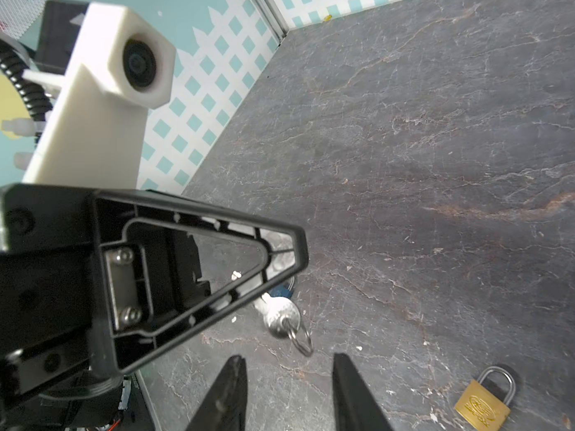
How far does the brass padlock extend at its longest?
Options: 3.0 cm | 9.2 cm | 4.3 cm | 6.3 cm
4.3 cm
